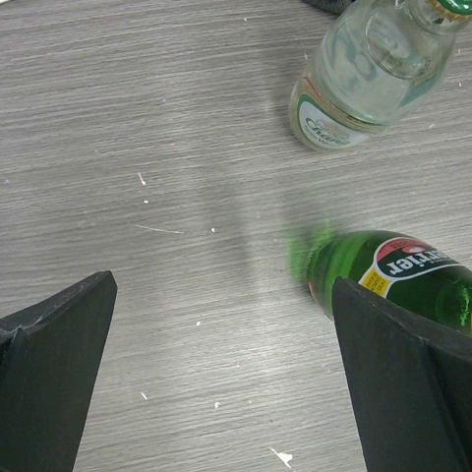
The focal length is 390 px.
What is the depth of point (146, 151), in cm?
29.5
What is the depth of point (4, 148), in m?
0.288
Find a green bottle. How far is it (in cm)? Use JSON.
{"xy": [392, 265], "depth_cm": 18.7}
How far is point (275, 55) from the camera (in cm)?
30.2
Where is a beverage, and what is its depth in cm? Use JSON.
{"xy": [383, 56], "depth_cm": 16.4}
